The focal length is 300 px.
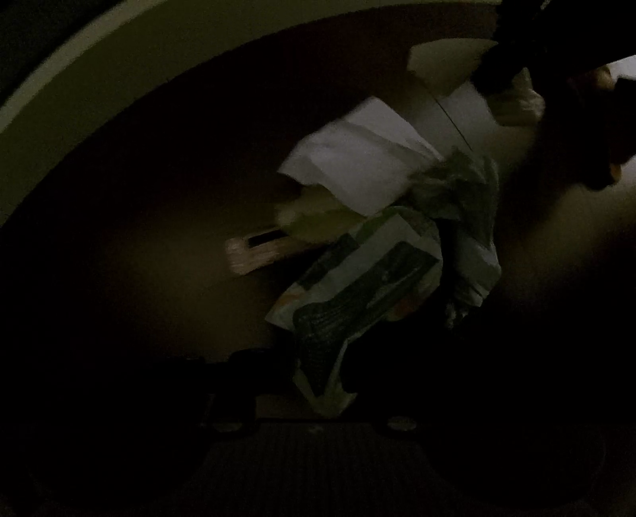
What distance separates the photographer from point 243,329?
8.76 inches

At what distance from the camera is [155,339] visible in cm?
21.9

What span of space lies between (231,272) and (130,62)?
0.833 ft

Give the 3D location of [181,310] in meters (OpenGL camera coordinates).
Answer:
(-0.117, -0.038, -0.222)

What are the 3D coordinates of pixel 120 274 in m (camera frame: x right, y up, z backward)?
(-0.184, -0.010, -0.221)

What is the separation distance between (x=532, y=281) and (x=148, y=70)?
458 mm

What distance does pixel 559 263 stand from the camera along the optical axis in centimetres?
23.6

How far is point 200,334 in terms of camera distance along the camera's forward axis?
8.70 inches

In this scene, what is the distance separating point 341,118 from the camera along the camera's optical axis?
0.782 ft

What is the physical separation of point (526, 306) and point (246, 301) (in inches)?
10.10

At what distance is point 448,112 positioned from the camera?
24.3 cm

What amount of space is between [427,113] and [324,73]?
0.347 feet

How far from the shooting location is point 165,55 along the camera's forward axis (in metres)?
0.222

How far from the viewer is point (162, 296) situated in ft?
0.728

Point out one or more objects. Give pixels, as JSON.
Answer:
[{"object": "green printed wrapper", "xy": [358, 286]}]
